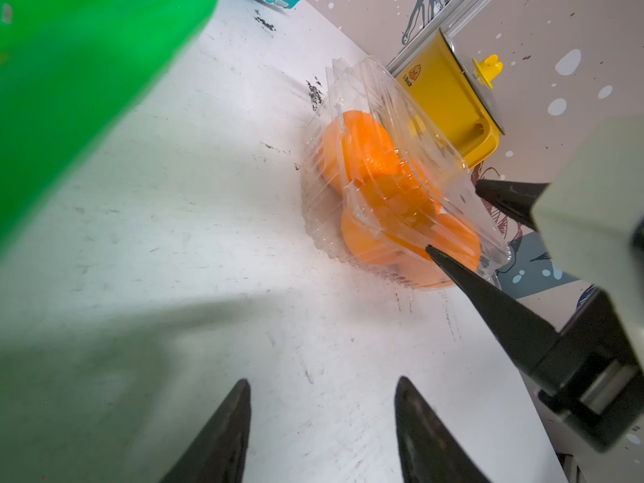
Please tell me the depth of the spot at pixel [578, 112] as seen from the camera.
About 0.398 m from the camera.
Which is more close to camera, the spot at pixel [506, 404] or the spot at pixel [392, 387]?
The spot at pixel [392, 387] is closer to the camera.
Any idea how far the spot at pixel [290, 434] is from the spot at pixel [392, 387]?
Looks like 0.096 m.
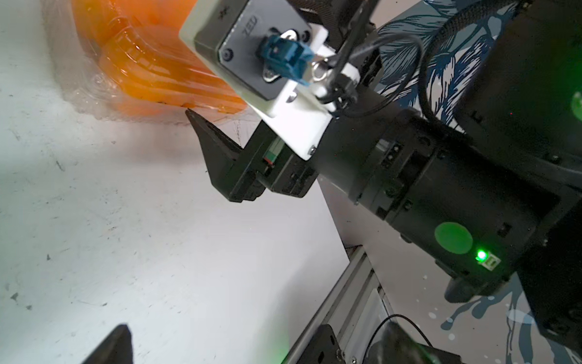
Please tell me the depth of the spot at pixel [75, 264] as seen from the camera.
About 0.206 m from the camera.
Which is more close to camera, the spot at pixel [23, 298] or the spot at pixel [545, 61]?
The spot at pixel [545, 61] is closer to the camera.
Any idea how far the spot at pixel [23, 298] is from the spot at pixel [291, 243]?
Looks like 0.295 m.
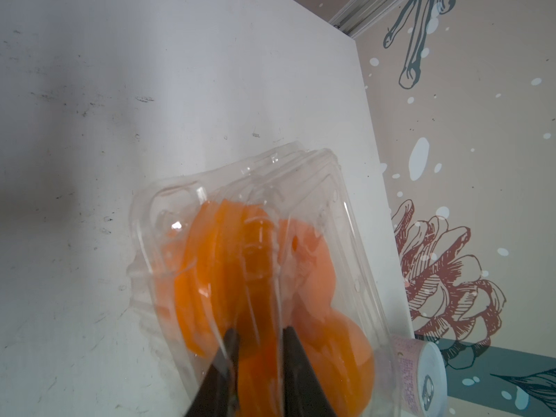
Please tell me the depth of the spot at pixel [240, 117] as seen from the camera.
About 0.236 m from the camera.
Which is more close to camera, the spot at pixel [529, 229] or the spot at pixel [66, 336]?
The spot at pixel [66, 336] is closer to the camera.
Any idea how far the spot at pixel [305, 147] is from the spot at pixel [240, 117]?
Looks like 0.096 m.
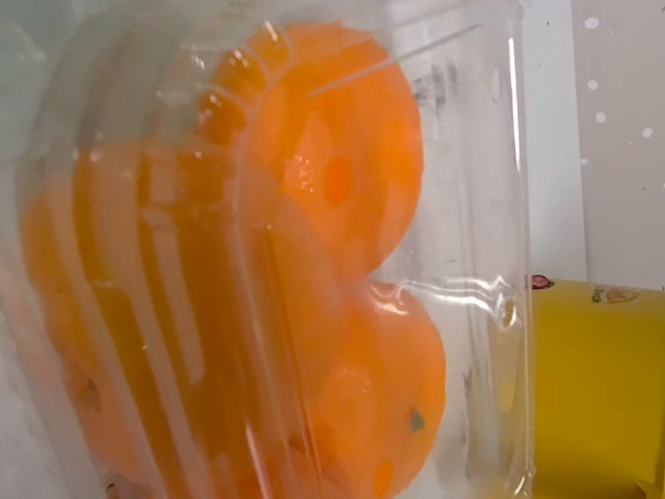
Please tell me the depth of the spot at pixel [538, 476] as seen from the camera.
About 0.337 m from the camera.
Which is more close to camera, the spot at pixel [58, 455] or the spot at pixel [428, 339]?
The spot at pixel [58, 455] is closer to the camera.
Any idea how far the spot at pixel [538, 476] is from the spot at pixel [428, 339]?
Looks like 0.176 m.
